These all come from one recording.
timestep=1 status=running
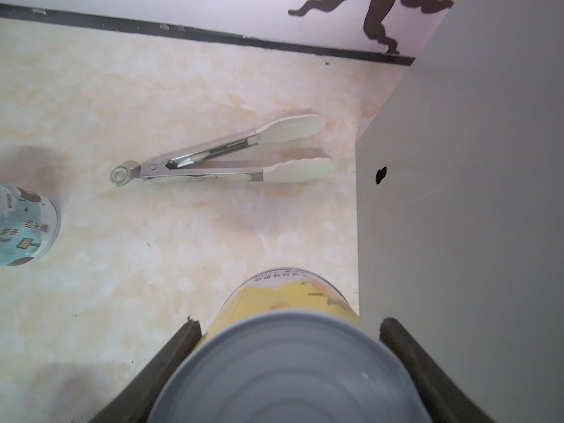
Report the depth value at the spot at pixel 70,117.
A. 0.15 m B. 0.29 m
B

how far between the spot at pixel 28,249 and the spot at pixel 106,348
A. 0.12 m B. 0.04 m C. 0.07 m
A

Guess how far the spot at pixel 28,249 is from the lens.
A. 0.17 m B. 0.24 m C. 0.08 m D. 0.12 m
B

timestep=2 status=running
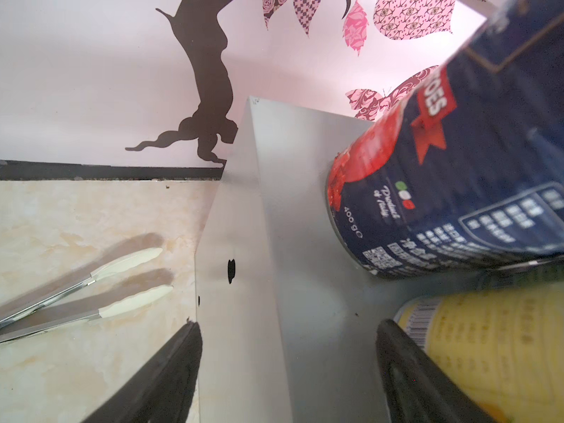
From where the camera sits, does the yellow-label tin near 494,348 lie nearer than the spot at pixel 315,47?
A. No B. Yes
B

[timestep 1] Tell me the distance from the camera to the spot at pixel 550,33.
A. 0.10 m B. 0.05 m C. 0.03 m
A

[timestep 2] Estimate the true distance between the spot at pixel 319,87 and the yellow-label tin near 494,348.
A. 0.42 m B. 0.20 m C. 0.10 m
A

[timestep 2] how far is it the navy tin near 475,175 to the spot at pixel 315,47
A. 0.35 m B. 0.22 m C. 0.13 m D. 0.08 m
A

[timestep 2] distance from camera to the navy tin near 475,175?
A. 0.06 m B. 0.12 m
A

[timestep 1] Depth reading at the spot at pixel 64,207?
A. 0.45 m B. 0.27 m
B

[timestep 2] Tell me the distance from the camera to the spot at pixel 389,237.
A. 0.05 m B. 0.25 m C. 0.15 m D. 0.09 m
D

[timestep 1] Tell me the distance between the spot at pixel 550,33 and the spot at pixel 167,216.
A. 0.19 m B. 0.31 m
B

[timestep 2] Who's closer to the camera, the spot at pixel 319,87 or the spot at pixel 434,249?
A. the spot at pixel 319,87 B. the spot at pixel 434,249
B

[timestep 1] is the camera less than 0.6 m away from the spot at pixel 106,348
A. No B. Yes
B

